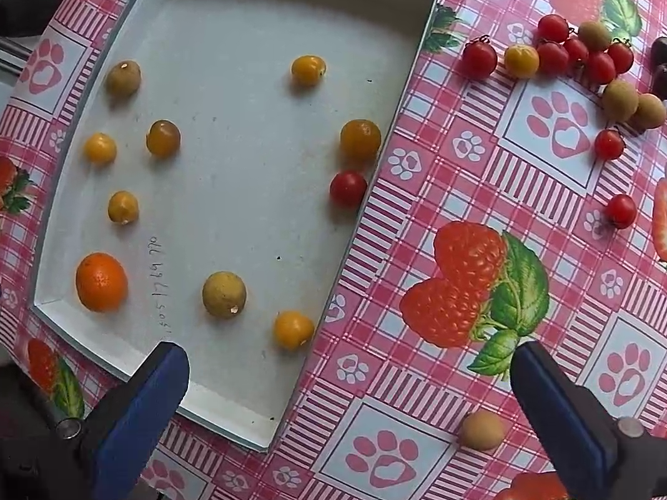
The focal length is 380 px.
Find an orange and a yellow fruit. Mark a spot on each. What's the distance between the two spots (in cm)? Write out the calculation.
Orange: pixel (102, 284), depth ~ 20.7 cm
Yellow fruit: pixel (293, 329), depth ~ 20.7 cm
Offset across the image ~ 12.8 cm
Depth offset = 20.7 - 20.7 = 0.0 cm
Straight-line distance = sqrt(offset across the image**2 + depth offset**2) = sqrt(12.8**2 + 0.0**2) = 12.8 cm
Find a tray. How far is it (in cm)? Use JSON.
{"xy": [213, 25], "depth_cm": 23.5}
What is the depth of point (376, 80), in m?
0.225
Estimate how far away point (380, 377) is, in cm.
22.4
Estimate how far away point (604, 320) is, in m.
0.211
